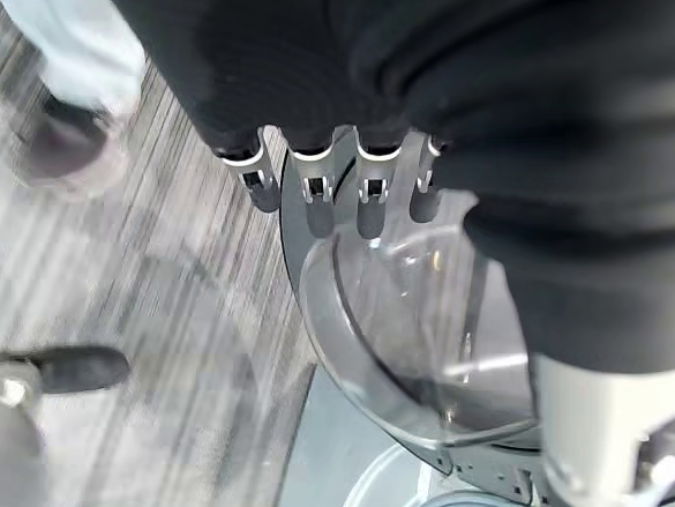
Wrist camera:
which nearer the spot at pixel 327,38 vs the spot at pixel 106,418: the spot at pixel 327,38
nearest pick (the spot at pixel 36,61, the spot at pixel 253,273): the spot at pixel 36,61
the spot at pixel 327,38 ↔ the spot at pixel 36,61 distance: 25.6 inches
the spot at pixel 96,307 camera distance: 21.4 inches
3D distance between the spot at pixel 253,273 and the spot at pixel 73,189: 11.6 inches
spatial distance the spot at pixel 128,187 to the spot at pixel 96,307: 7.4 inches
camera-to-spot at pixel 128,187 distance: 23.0 inches
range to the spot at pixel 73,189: 21.1 inches
